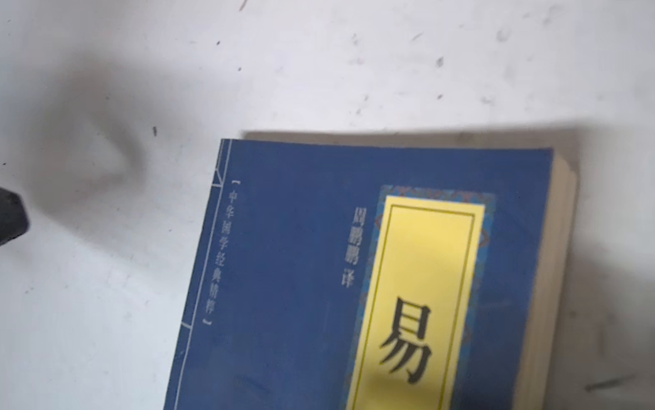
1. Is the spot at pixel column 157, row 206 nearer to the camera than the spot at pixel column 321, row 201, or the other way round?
the spot at pixel column 321, row 201
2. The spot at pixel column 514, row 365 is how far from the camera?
7.9 cm
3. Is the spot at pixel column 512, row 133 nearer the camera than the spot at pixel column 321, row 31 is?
yes
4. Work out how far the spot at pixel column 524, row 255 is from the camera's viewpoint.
8.0 cm
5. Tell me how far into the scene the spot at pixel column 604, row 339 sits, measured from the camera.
8.5 cm
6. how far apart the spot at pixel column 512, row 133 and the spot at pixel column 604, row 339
5.2 cm
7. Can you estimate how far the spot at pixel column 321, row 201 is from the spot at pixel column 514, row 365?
6.8 cm
